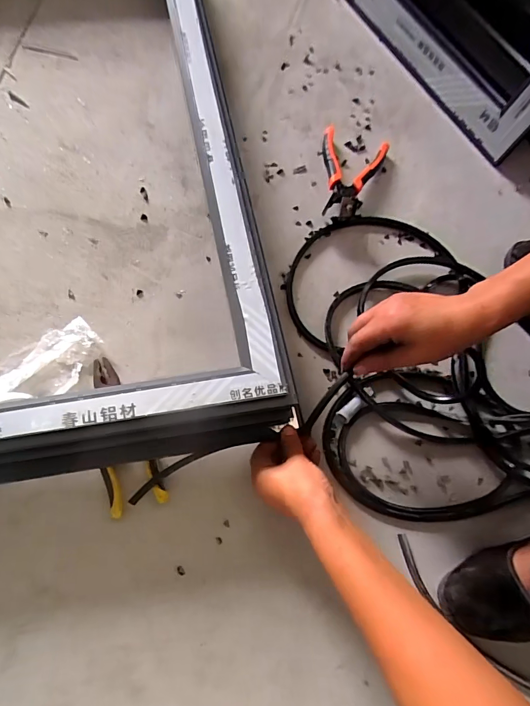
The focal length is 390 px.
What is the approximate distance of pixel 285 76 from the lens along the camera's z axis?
72.3 cm

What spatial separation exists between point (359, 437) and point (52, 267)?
1.515 ft

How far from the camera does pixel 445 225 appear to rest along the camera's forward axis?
65.8 cm

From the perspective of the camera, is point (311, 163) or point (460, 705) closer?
point (460, 705)

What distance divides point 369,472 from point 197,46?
0.60 metres

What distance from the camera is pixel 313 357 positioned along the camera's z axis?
0.53m

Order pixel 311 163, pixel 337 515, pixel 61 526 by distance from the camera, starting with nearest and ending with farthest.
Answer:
pixel 337 515, pixel 61 526, pixel 311 163

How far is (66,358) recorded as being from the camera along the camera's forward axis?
463mm

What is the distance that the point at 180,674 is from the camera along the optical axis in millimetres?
362

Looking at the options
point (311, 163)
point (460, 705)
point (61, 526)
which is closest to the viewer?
point (460, 705)

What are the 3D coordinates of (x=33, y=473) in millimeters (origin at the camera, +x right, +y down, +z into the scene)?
(-264, 138, 389)

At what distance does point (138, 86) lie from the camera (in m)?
0.64

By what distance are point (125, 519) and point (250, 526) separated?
14.6 cm

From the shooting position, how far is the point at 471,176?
27.50 inches

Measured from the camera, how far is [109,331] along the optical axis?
1.601ft

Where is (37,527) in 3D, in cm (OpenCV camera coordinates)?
(-26.4, 20.3, 38.9)

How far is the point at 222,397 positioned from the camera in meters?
0.39

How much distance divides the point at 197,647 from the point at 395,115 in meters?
0.81

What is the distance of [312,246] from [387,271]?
0.11 meters

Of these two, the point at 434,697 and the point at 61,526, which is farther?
the point at 61,526

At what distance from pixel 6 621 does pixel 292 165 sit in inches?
28.08

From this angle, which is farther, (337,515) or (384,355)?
(384,355)

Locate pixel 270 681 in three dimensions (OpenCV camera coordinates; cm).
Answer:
(0.5, 35.6, 38.1)
